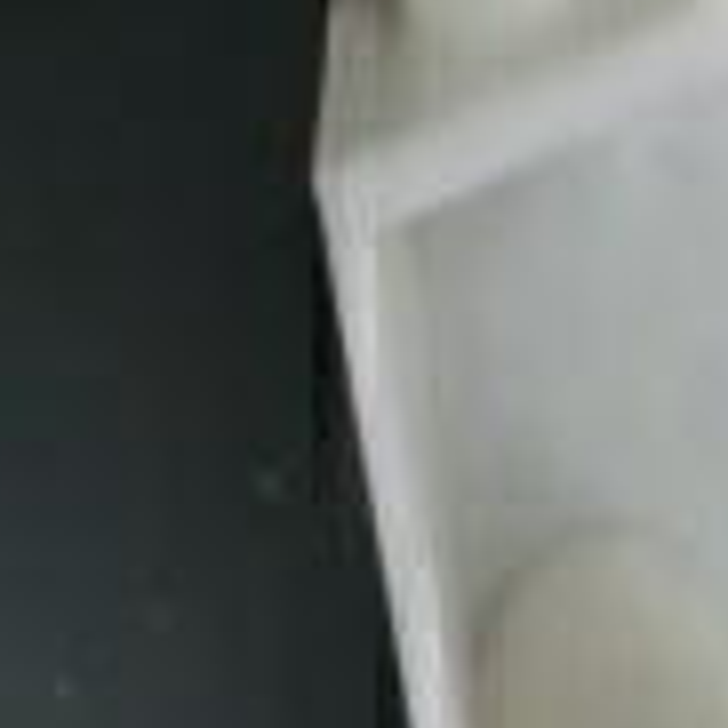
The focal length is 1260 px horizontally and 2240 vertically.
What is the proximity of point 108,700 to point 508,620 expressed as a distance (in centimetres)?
4.6

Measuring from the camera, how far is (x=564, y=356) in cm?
13.3

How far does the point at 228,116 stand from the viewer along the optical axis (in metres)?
0.130

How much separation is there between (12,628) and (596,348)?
66mm

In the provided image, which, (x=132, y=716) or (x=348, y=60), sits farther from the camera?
(x=132, y=716)

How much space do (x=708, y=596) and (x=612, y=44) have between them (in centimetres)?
4.8

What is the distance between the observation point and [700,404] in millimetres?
134

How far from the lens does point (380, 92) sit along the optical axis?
10.9 centimetres

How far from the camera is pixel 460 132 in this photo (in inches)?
3.99

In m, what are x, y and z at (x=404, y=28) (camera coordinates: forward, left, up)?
(0.115, -0.004, 0.017)

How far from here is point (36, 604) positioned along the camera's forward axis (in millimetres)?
144

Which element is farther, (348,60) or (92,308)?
(92,308)

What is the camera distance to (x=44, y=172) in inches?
5.20

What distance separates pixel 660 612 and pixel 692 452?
12 millimetres

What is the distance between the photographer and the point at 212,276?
0.134m

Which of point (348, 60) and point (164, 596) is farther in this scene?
point (164, 596)

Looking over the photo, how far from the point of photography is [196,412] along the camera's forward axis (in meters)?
0.138

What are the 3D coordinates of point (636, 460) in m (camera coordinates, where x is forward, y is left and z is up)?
(0.136, -0.030, -0.006)

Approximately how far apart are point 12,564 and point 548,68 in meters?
0.071

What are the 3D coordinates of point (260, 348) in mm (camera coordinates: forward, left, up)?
(136, 11, 1)

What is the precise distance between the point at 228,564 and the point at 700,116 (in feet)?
0.191
